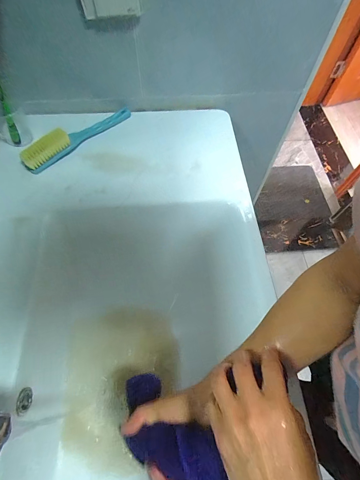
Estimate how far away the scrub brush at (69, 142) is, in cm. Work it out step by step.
Edge pixels: (27, 169), (126, 108)
Real span parallel to the image plane ≈ 21.9 cm
Apparent span = √((126 - 27)² + (169 - 108)²) = 116 px
Focal length ≈ 250 px
Distance = focal length × real span / apparent span = 250 × 21.9 / 116 = 47.2 cm
